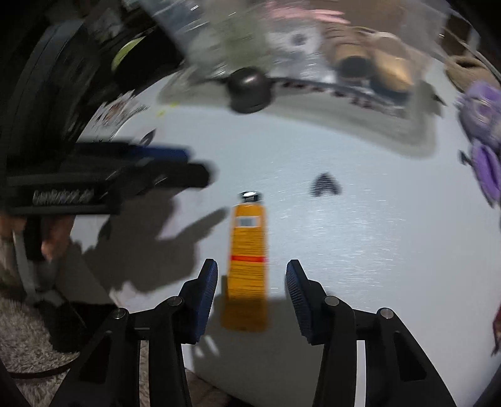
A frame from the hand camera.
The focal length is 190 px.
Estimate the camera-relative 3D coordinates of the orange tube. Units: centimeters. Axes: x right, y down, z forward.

(-0.3, 2.9, 15.4)

